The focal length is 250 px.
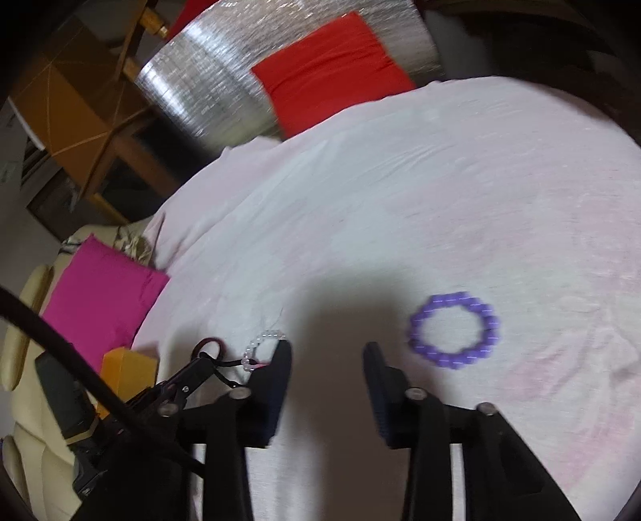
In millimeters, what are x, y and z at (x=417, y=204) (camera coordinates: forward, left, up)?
(215, -88, 74)

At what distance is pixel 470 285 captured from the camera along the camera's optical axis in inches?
5.99

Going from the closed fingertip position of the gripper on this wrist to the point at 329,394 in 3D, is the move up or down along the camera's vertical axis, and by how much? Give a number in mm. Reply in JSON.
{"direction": "down", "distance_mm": 45}

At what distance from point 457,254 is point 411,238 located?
0.145ft

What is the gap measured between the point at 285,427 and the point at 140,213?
1.08 meters

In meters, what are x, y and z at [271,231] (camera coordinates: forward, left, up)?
(0.322, 0.072, 0.069)

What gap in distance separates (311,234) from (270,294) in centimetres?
8.0

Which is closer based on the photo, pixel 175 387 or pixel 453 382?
pixel 453 382

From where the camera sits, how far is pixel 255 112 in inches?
29.05

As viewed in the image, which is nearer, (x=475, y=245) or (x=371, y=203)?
(x=475, y=245)

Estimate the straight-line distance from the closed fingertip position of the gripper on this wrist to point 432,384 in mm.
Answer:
71

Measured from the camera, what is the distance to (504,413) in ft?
0.33

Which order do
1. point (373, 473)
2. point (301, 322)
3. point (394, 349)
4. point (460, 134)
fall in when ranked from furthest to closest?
1. point (460, 134)
2. point (301, 322)
3. point (394, 349)
4. point (373, 473)

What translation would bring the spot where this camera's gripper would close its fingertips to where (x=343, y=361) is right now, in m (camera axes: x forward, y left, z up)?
(0.046, -0.013, -0.022)

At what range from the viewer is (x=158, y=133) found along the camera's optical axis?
2.226 ft

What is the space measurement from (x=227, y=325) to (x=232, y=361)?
0.05 m

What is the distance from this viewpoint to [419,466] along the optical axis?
4.7 centimetres

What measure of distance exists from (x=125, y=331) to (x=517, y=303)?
662 millimetres

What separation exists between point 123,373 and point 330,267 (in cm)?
32.9

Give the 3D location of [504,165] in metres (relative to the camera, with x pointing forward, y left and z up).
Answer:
(0.184, -0.187, 0.122)

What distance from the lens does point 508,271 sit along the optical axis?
0.14 metres

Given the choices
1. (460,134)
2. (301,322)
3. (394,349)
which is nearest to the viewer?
(394,349)

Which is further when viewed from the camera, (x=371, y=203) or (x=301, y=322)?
(x=371, y=203)

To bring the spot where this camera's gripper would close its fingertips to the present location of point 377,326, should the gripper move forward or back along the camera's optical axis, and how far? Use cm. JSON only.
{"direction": "forward", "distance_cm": 4.6}

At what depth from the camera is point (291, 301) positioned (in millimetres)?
237

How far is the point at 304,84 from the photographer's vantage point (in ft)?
1.76

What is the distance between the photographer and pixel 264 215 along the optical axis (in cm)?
36.2
